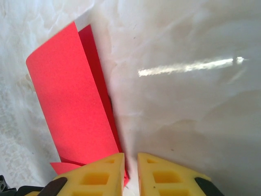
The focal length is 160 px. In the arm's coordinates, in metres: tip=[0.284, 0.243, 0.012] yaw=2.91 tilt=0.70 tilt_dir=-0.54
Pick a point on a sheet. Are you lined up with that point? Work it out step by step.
Sheet: pixel (69, 102)
Spot straight below the gripper: (136, 156)
Gap right in the picture ~ -0.058 m
Gap up in the picture ~ 0.024 m
Picture right, in the arm's axes = (cos(yaw), sin(yaw)) = (cos(2.91), sin(2.91)) = (-0.973, 0.230)
Picture up, in the arm's axes = (-sin(yaw), cos(yaw)) = (-0.230, -0.973)
Move = gap right * picture right + gap up * picture up = -0.058 * (-0.973, 0.230) + 0.024 * (-0.230, -0.973) = (0.051, -0.037) m
Target = tip + move = (0.284, 0.243) + (0.051, -0.037) = (0.335, 0.206) m
Length of the move = sqrt(0.051**2 + (-0.037)**2) = 0.063 m
Lined up (within 0.02 m)? 0.063 >= 0.02, so no
